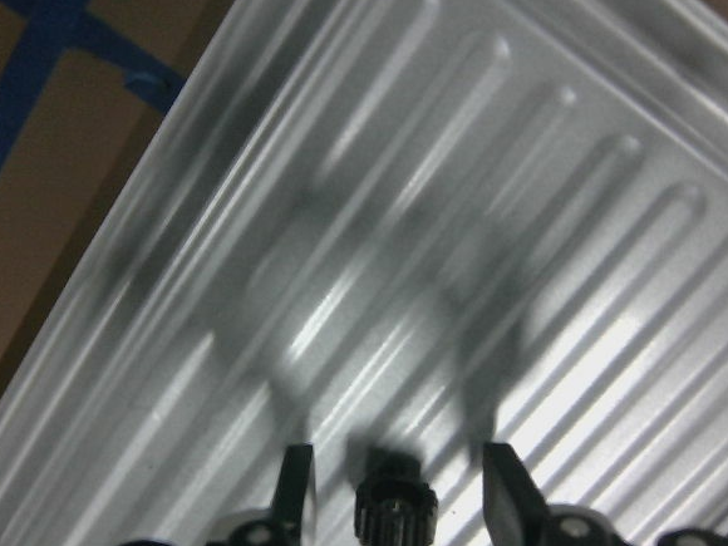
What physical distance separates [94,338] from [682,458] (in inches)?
6.39

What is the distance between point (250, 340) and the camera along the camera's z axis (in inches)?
6.05

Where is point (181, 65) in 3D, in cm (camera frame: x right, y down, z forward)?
(-4.3, -4.9, 13.6)

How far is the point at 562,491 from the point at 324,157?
0.113 metres

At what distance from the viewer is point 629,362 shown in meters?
0.154

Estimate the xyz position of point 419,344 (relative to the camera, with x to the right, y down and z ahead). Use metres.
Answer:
(0.015, 0.019, 0.154)

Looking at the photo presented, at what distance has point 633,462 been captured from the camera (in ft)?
0.533

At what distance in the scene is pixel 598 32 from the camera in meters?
0.133

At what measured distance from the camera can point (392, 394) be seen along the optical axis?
0.158 m

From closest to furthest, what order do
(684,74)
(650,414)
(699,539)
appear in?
1. (699,539)
2. (684,74)
3. (650,414)

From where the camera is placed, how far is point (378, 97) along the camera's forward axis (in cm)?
13.7

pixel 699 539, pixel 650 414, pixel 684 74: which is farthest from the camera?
pixel 650 414

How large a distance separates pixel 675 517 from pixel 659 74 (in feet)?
0.398

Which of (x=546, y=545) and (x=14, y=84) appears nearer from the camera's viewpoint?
(x=546, y=545)

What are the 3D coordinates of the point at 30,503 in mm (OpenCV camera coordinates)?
(-96, 67, 168)

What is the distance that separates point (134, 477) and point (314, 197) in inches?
3.76

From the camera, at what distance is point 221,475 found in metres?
0.165

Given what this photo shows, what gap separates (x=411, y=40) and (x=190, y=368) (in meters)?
0.100

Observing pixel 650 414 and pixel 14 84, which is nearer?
pixel 14 84

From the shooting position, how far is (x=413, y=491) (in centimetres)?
15.5

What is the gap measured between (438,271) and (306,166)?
0.042 m

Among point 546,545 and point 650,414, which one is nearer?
point 546,545

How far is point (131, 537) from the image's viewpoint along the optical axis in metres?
0.170
